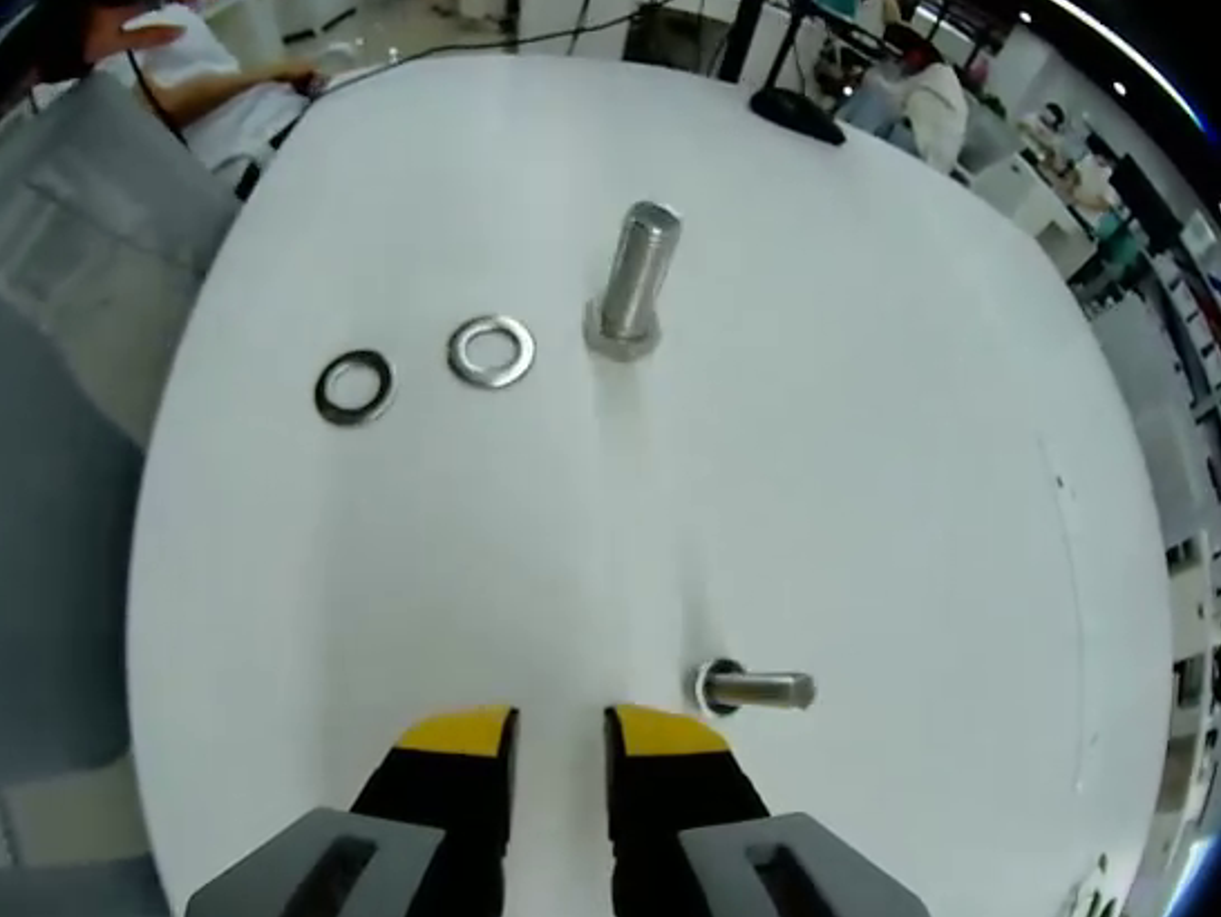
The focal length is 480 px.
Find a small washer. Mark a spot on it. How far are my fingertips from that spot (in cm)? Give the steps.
Where the fingertips would meet: at (559, 716), depth ≈ 12.5 cm
Small washer: at (495, 323), depth ≈ 19.0 cm
Forward = object depth − fingertip depth = 19.0 − 12.5 = 6.5 cm
Right of the fingertips ≈ -2.5 cm
Down from the fingertips ≈ -13.6 cm
Distance = √(forward² + right² + down²) = √(6.5² + (-2.5)² + (-13.6)²) = 15.3 cm
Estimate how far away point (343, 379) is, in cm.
17.8
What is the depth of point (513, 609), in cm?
15.4
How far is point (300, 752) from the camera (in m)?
0.131
